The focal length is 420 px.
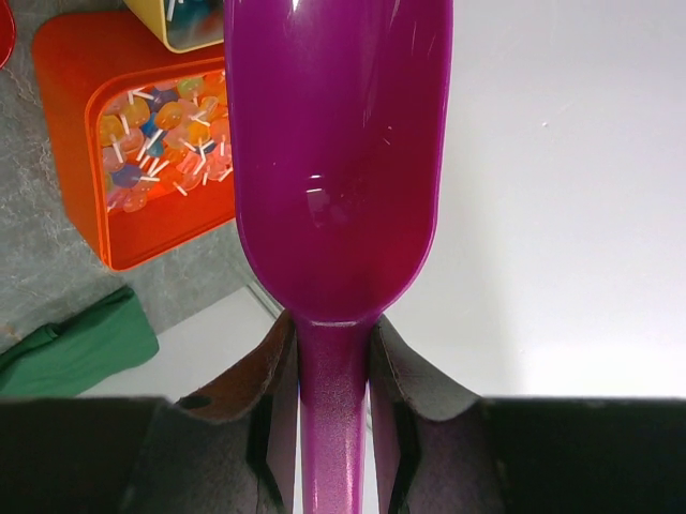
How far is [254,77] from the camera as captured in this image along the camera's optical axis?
0.352ft

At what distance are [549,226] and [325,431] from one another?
1.476 feet

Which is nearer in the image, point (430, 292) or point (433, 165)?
point (433, 165)

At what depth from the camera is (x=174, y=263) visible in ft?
1.760

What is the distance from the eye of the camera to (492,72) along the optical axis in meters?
0.463

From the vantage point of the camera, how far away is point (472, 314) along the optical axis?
607 mm

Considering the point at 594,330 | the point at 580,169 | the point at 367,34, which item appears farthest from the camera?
the point at 594,330

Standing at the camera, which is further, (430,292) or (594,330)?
(430,292)

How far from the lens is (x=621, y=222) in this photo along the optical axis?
44.8cm

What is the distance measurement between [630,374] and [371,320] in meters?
0.531

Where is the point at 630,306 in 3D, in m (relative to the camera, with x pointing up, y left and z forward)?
(-0.056, -0.333, 0.477)

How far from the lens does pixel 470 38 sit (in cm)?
46.2

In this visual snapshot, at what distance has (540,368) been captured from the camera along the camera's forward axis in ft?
1.891

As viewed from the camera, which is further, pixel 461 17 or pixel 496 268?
pixel 496 268

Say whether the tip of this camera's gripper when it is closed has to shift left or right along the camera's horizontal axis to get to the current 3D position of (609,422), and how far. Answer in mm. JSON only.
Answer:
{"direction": "right", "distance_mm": 23}

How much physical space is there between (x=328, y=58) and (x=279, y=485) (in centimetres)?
9.8

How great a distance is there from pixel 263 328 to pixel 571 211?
0.584 metres

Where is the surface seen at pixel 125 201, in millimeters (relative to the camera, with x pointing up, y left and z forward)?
(49, 186, 359)

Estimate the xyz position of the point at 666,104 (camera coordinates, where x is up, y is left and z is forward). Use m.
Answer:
(0.144, -0.303, 0.387)

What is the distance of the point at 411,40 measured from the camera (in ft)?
0.351

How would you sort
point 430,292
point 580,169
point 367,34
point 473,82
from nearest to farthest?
point 367,34
point 580,169
point 473,82
point 430,292

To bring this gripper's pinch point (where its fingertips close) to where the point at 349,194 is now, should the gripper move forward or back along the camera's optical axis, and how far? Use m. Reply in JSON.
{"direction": "back", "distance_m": 0.030}

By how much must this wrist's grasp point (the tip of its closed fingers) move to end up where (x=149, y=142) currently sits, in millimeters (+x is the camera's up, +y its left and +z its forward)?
(109, 146, 171)

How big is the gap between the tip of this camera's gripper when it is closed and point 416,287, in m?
0.513

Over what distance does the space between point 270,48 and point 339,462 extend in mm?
125

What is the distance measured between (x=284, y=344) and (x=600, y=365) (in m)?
0.554

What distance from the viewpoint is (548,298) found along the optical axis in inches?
20.89
